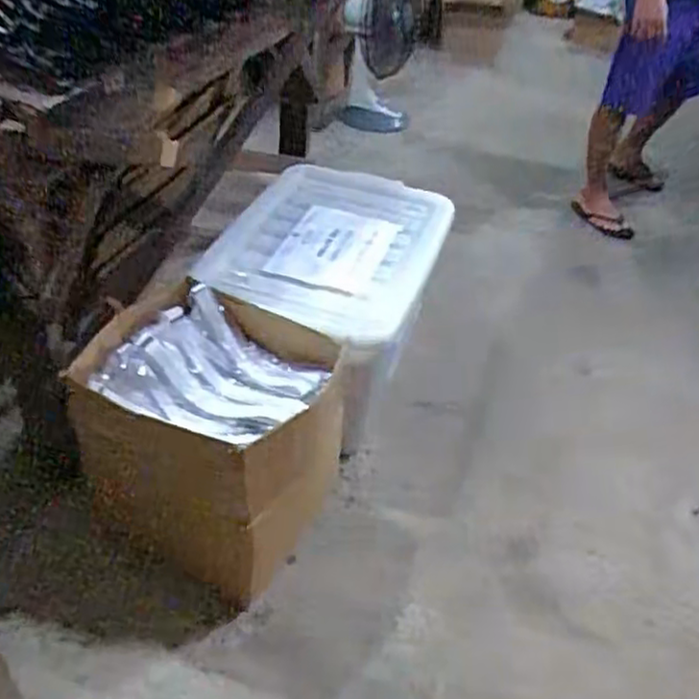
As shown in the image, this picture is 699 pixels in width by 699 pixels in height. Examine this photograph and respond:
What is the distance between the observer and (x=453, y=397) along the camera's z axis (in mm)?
1620

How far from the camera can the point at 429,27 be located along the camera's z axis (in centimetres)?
240.7

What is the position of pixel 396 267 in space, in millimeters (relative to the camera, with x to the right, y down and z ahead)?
(92, -162, 1418)

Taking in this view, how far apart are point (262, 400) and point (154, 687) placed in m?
0.482

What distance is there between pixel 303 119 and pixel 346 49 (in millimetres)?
456

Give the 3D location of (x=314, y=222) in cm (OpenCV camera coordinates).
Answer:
(-7.4, -26.7, 151.1)

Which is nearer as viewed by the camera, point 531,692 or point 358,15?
point 531,692

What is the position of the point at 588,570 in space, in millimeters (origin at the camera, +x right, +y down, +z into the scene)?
(455, 422, 1373)

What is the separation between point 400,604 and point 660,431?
0.873 meters

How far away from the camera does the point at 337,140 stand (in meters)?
2.743

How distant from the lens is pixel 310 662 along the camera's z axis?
1.202 metres

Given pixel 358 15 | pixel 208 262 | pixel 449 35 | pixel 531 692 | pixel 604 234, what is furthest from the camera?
pixel 449 35

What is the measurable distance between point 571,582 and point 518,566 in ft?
0.336

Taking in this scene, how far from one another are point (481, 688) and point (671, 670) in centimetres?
32.3

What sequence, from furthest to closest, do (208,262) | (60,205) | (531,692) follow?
1. (208,262)
2. (531,692)
3. (60,205)

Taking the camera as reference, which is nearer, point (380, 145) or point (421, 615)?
point (421, 615)

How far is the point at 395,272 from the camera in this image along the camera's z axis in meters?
1.405

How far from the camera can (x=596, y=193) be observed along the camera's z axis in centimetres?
258.9

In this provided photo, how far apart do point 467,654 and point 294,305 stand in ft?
2.223

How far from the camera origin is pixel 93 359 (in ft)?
3.700

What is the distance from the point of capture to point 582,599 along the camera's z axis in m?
1.313

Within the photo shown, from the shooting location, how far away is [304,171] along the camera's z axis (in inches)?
63.80

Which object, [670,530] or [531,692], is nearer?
[531,692]
